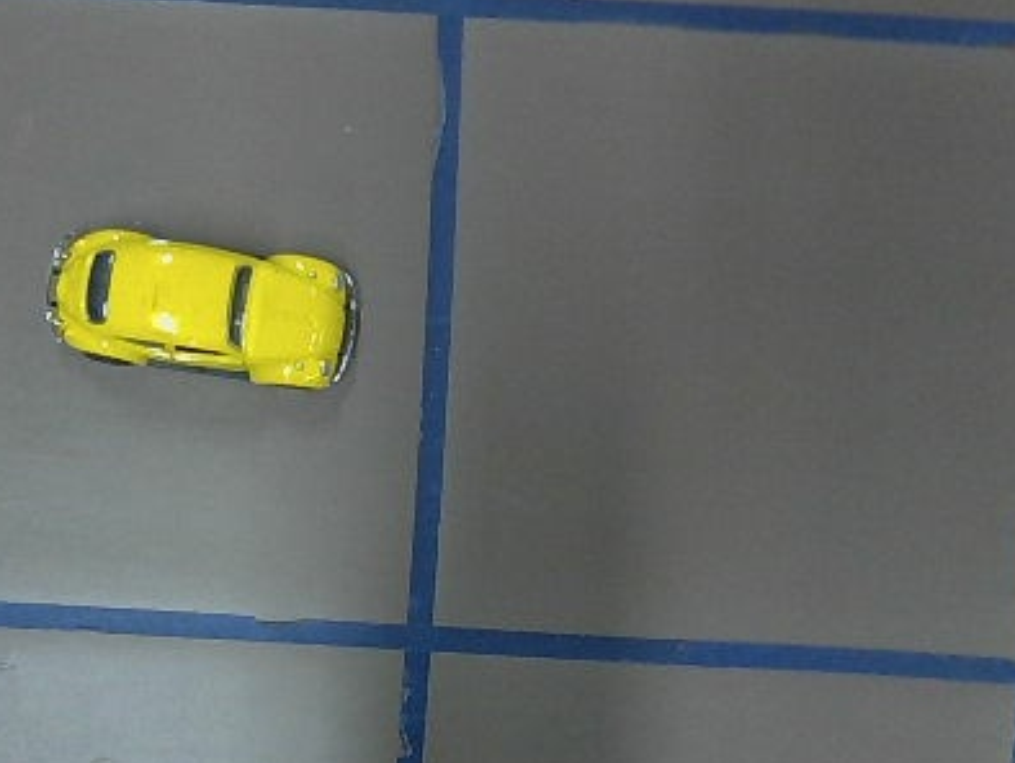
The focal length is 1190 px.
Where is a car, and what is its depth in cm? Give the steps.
Pixel: (140, 300)
Edges: (47, 286), (356, 328)
Apparent size = √((356 - 47)² + (328 - 286)²) = 312 px
Actual size ≈ 11.5 cm
Depth = focal length × actual size / apparent size = 1190 × 11.5 / 312 = 43.9 cm
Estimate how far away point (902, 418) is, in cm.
46.0
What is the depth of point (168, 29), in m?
0.447
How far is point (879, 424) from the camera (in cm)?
46.0
